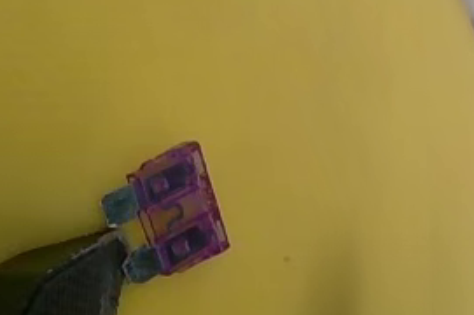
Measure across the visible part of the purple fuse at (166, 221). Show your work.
Physical size ≈ 1.7 cm
Endpoints: (146, 161), (184, 270)
Size in the image = sqrt((184 - 146)^2 + (270 - 161)^2) = 115 px
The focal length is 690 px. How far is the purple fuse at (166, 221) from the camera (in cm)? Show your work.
Distance = focal length * physical size / size in the image = 690 * 1.7 / 115 = 10.2 cm
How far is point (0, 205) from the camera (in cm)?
8.4
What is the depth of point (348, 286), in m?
0.16
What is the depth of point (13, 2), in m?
0.09
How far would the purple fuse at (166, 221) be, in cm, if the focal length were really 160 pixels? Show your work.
Distance = focal length * physical size / size in the image = 160 * 1.7 / 115 = 2.4 cm
